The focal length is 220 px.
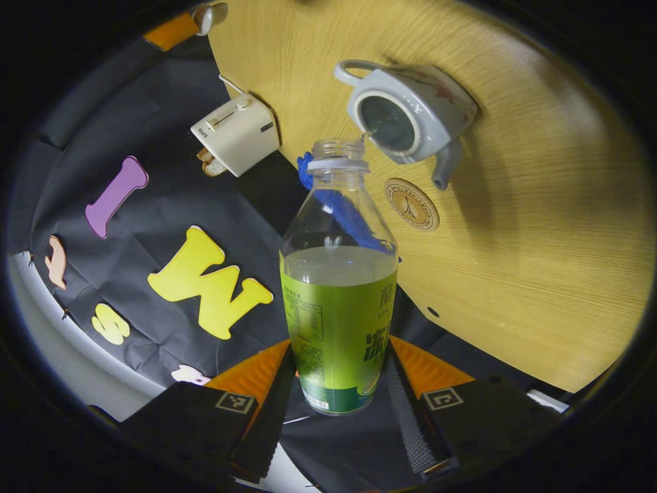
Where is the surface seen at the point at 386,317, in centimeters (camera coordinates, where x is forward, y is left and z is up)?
(9.8, -2.8, -3.9)

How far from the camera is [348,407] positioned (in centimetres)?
10.2

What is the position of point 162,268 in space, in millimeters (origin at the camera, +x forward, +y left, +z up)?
(544, 527, -73)

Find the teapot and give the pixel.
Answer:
[408, 116]

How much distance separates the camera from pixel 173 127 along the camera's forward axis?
45.7 cm

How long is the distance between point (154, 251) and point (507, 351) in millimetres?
1002

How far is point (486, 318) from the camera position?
1.070 feet

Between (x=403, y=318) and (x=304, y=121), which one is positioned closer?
(x=304, y=121)

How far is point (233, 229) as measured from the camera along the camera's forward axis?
569 mm

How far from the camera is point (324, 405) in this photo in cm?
10.3

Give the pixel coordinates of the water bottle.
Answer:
[339,274]

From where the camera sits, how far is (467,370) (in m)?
0.572

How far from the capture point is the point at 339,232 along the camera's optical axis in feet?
0.289

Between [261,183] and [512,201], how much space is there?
22.42 inches

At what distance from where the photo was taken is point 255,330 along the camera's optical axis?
0.645 meters

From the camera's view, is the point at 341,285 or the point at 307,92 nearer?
the point at 341,285

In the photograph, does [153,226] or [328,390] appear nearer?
[328,390]

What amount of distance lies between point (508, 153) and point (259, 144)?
45.5 centimetres

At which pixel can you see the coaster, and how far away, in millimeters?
[413,205], 289 millimeters

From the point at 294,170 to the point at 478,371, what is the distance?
1.008 metres
